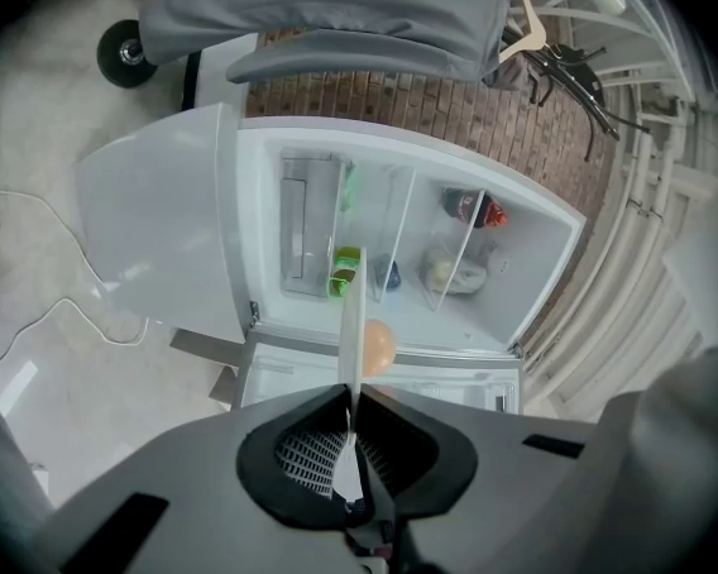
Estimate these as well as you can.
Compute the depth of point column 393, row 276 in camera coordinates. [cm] 65.7 centimeters
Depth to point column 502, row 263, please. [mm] 576 millimeters
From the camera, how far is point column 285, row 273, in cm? 52.9 centimeters
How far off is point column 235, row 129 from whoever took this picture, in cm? 24.2 centimeters
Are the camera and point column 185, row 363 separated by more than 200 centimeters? no
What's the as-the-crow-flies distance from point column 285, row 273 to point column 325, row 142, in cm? 35.8 centimeters
